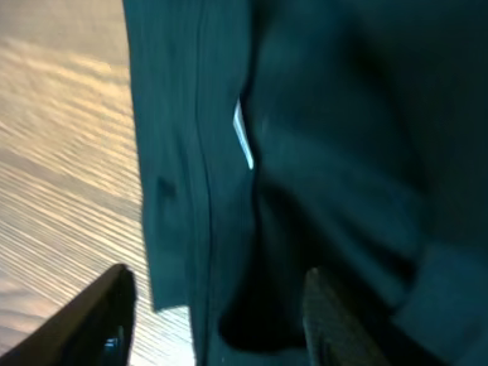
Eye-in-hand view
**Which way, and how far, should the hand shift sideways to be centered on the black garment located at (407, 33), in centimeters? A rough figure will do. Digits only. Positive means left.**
-8

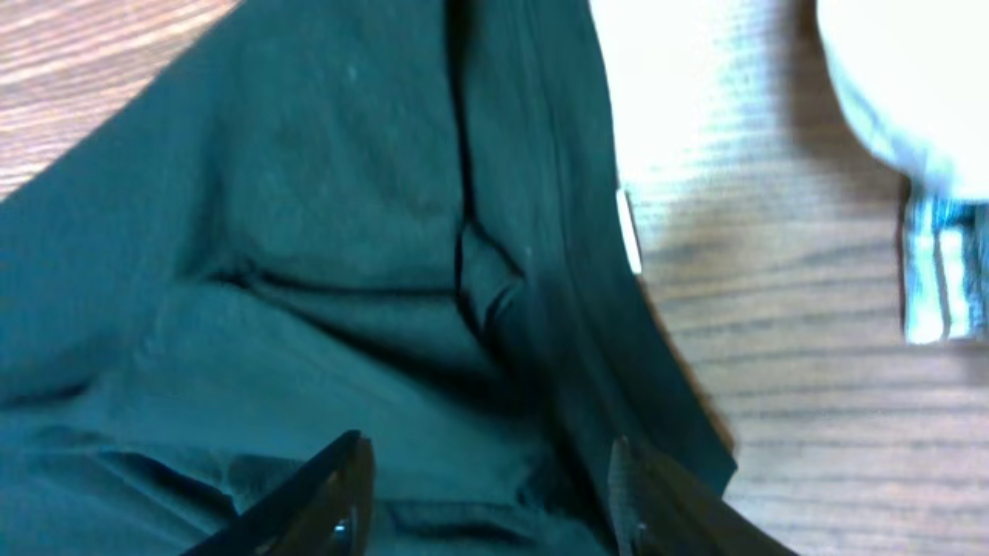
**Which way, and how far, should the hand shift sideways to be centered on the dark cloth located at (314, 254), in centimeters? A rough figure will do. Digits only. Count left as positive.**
7

